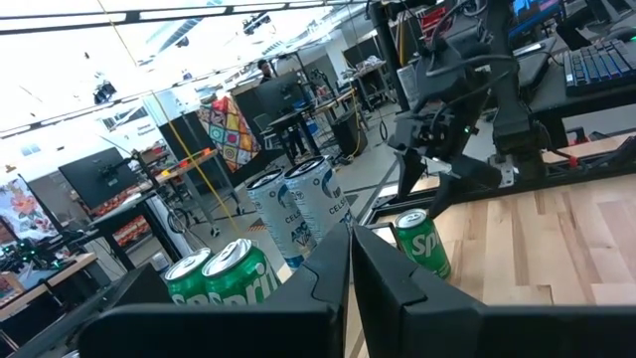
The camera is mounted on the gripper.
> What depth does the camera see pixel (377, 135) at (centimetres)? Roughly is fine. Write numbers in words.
Five hundred eight centimetres
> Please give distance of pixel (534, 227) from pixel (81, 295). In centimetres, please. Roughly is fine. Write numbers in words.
Two hundred ninety-six centimetres
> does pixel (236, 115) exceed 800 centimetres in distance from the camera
No
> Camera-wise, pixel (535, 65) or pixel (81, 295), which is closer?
Pixel (535, 65)
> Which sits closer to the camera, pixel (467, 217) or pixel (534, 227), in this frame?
Pixel (534, 227)
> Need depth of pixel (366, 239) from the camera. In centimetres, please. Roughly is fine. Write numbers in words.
Nine centimetres
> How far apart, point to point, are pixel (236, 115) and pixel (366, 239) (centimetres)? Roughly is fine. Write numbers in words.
Five hundred seventy-one centimetres
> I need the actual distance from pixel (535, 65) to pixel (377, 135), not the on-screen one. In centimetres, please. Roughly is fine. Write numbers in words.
Four hundred eight centimetres
